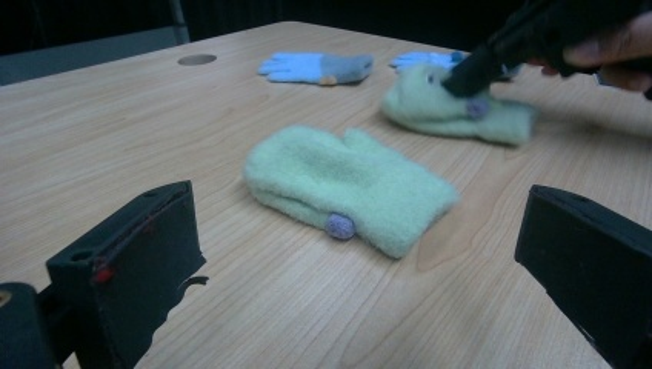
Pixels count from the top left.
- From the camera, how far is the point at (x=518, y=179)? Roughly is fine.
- 22 cm
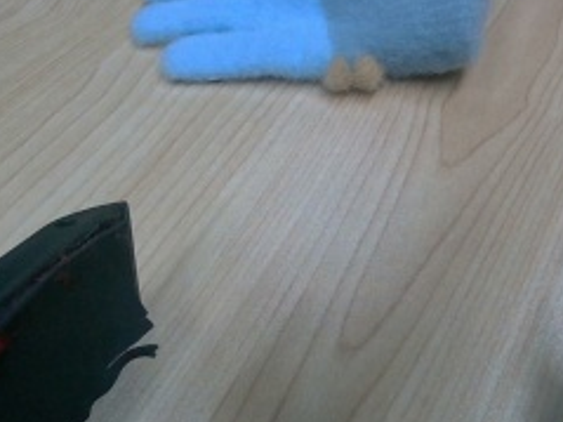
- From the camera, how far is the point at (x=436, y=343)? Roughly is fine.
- 11 cm
